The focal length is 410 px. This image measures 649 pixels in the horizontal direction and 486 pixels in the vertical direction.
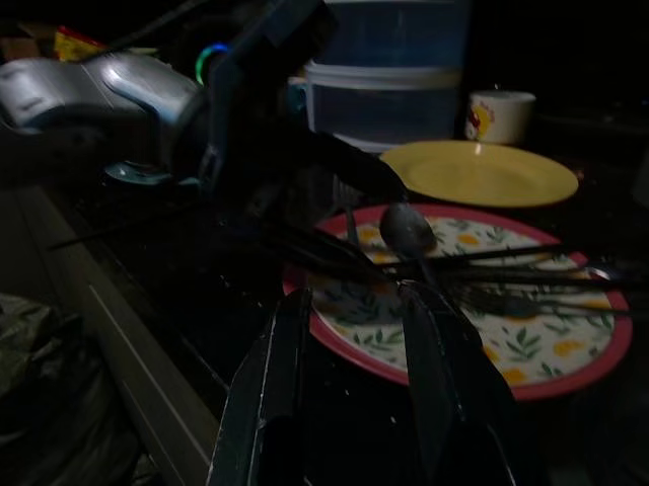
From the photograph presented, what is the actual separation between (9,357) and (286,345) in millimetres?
883

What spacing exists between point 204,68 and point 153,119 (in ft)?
1.183

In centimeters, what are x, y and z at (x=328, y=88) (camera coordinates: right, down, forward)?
(0.4, -18.9, 53.0)

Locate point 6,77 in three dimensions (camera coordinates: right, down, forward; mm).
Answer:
(-164, -80, 209)

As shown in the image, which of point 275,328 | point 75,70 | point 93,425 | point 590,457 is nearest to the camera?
point 275,328

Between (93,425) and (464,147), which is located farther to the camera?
(93,425)

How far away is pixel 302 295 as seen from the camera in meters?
0.101

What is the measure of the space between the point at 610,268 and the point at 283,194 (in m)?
0.228

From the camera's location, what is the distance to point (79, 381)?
79.4cm

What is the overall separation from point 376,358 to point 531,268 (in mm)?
141

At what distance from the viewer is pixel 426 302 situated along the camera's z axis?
94 millimetres

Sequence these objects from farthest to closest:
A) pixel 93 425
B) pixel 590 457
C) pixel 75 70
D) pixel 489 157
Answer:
pixel 93 425 > pixel 489 157 > pixel 75 70 > pixel 590 457

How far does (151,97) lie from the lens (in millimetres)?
223

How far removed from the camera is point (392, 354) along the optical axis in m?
0.214

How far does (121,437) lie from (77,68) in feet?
2.787

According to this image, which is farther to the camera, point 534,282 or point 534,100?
point 534,100

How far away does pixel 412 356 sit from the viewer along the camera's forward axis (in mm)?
93

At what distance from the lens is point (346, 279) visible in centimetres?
27.3

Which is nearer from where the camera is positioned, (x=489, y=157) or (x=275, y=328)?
(x=275, y=328)

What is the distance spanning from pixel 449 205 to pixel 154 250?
0.274m

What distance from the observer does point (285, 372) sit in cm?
7.4

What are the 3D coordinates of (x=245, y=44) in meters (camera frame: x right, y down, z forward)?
(-0.035, -0.084, 0.179)

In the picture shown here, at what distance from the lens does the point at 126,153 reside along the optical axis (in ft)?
0.745
